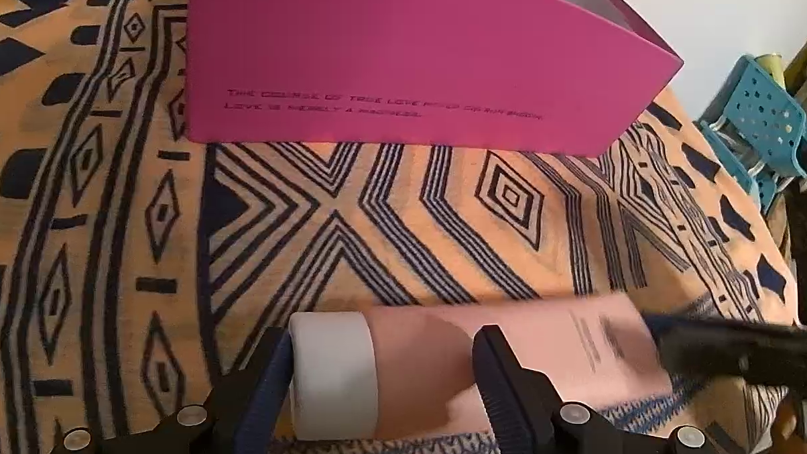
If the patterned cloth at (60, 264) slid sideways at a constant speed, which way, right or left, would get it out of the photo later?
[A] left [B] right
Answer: B
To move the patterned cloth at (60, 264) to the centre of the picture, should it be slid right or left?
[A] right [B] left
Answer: A
